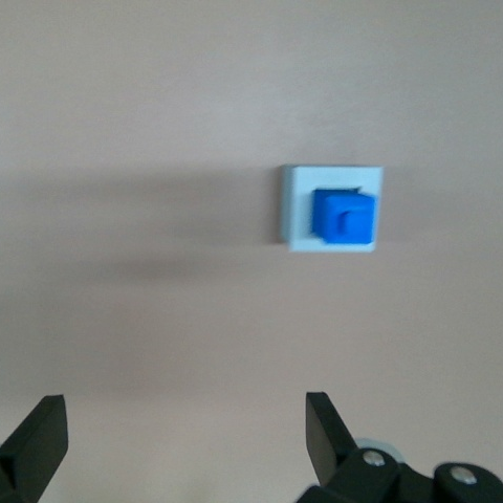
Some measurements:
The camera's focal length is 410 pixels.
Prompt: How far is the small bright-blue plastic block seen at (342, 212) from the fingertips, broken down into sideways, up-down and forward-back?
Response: Right 129 mm, then up 61 mm, then forward 239 mm.

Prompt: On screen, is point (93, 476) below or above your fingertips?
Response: Below.

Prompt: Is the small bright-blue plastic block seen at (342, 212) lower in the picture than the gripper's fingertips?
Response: No.

